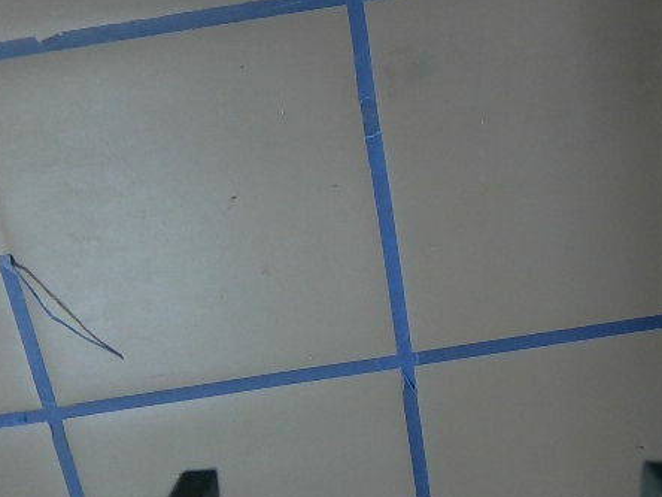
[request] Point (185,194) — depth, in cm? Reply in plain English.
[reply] Point (185,194) sits about 44.8 cm away.
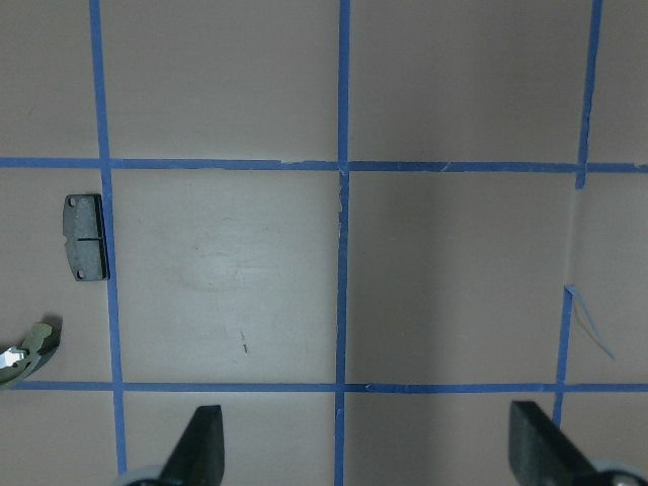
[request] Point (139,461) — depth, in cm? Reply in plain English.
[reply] Point (139,461) sits about 52.6 cm away.
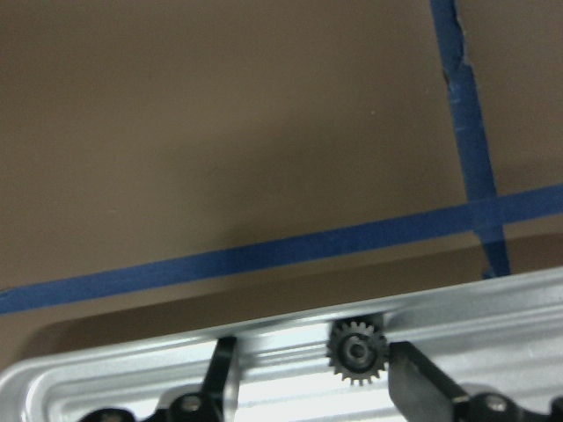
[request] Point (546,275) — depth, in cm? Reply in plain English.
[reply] Point (546,275) sits about 13.4 cm away.
